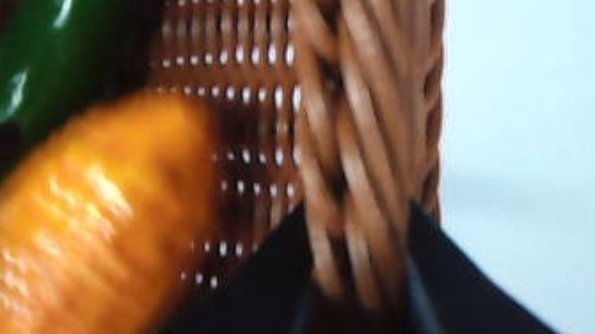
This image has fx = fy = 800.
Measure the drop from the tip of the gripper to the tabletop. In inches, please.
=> 7.6
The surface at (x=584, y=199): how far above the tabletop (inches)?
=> 0.0
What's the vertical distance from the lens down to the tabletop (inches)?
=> 11.8
